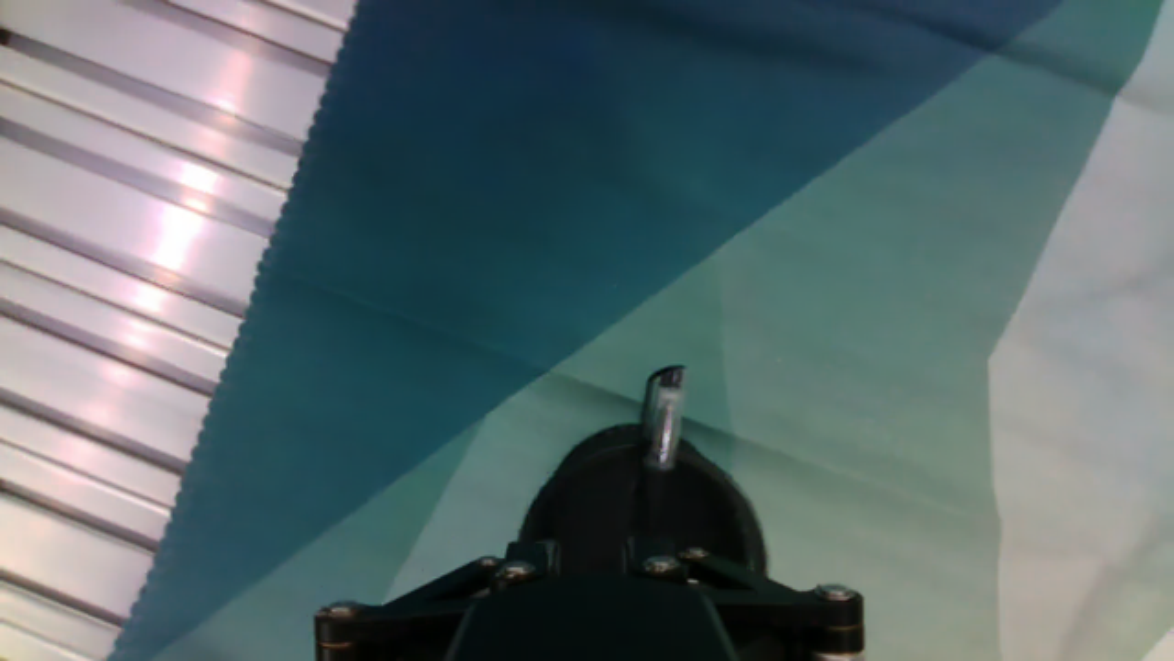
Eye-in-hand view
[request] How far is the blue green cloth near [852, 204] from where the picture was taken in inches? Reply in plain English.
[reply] Depth: 15.3 inches.
